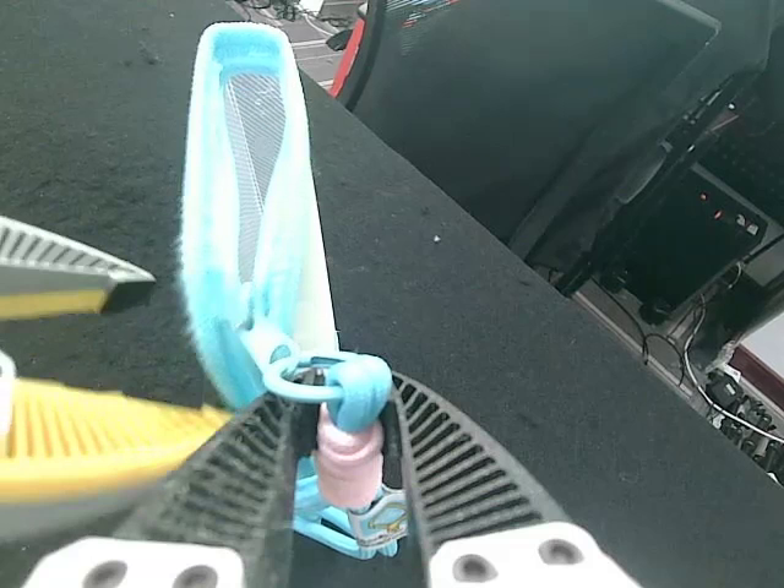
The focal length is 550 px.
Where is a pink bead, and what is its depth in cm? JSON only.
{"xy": [349, 462], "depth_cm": 12.4}
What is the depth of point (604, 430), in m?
0.389
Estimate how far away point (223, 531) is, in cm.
8.3
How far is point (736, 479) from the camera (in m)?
0.403
